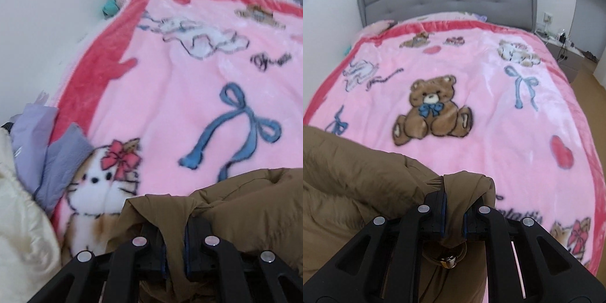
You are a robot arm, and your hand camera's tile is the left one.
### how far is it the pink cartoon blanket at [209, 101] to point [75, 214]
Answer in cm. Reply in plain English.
Taking depth into account, the pink cartoon blanket at [209, 101] and point [75, 214] are 29.1 centimeters apart.

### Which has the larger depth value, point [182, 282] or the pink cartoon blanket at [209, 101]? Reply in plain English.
Of point [182, 282] and the pink cartoon blanket at [209, 101], the more distant from the viewpoint is the pink cartoon blanket at [209, 101].

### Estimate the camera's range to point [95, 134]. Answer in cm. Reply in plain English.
Point [95, 134] is at a depth of 31.3 centimeters.

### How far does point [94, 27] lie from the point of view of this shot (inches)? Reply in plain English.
The camera is separated from point [94, 27] by 28.0 inches.

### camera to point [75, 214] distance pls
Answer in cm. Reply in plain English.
The distance between the lens and point [75, 214] is 25.4 centimeters.

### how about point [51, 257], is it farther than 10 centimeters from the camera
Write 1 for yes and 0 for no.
1

